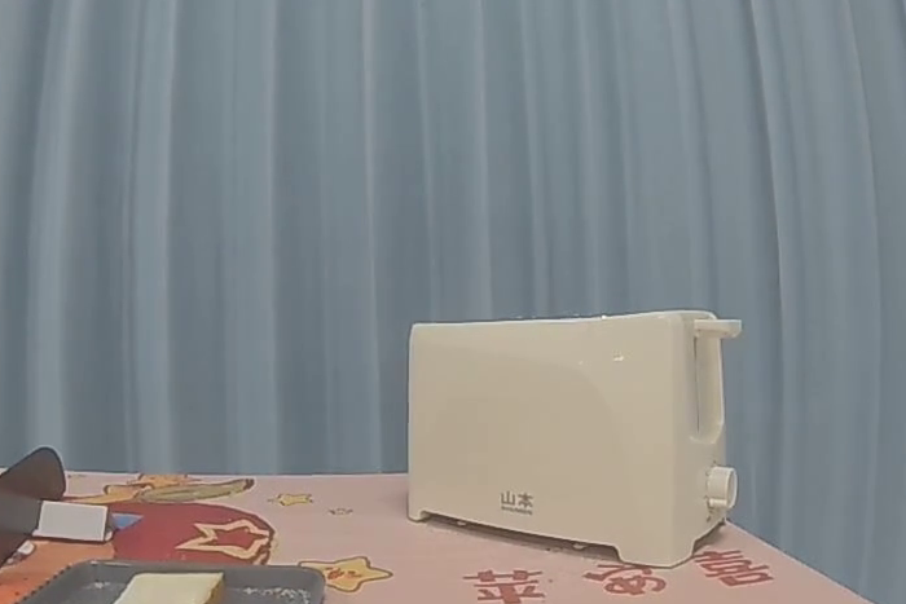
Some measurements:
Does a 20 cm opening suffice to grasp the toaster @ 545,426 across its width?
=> Yes.
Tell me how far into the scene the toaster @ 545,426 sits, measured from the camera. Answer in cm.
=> 44.7 cm.
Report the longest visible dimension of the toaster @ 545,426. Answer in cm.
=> 23.3 cm.
